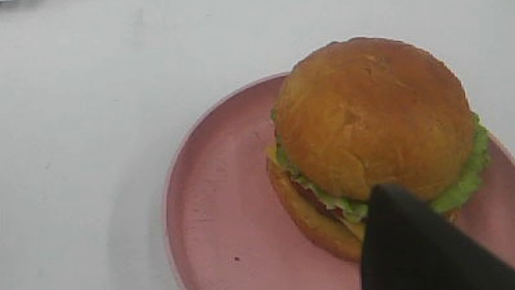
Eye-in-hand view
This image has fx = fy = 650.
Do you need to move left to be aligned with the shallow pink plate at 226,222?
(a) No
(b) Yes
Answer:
a
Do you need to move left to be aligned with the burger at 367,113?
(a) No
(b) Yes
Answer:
a
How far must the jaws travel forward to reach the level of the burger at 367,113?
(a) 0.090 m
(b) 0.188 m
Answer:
b
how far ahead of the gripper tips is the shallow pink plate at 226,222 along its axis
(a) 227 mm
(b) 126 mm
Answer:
a
